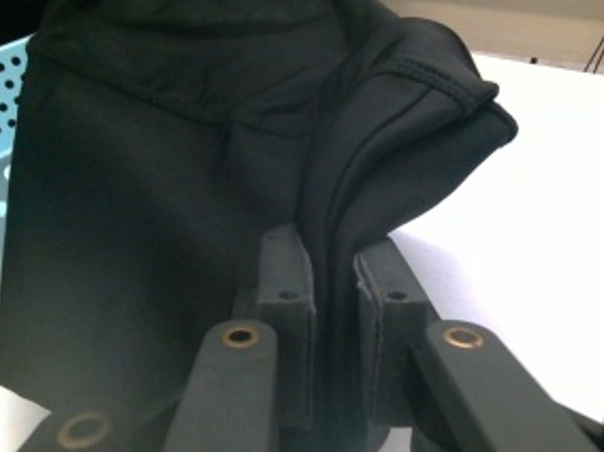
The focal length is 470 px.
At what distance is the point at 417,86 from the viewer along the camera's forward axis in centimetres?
11.2

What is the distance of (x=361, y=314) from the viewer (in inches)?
3.50

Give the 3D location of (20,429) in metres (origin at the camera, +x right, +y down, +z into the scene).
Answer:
(-0.133, 0.096, 0.210)

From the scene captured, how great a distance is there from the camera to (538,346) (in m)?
0.221

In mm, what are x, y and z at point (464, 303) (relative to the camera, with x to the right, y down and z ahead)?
(84, 40, 243)

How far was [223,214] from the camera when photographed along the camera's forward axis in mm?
170

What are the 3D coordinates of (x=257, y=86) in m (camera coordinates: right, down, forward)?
(-0.018, -0.056, 0.185)

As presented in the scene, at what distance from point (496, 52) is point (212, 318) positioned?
1.478 metres

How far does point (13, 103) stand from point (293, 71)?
13.93 inches

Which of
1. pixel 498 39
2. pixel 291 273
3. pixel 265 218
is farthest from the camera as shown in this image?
pixel 498 39

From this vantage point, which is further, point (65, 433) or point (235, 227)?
point (235, 227)

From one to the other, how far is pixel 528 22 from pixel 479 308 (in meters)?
1.338

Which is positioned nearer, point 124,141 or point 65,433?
point 65,433

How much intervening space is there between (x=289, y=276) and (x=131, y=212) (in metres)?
0.106

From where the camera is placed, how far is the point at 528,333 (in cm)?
22.6

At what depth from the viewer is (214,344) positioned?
69mm

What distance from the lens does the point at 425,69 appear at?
0.115 metres

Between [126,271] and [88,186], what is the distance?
3.6 cm

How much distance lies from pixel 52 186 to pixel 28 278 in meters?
0.037

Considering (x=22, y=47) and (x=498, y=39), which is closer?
(x=22, y=47)

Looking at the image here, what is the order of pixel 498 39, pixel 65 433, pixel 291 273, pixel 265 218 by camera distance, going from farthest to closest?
pixel 498 39
pixel 265 218
pixel 291 273
pixel 65 433

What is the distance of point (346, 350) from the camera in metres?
0.094

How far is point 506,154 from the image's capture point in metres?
0.337
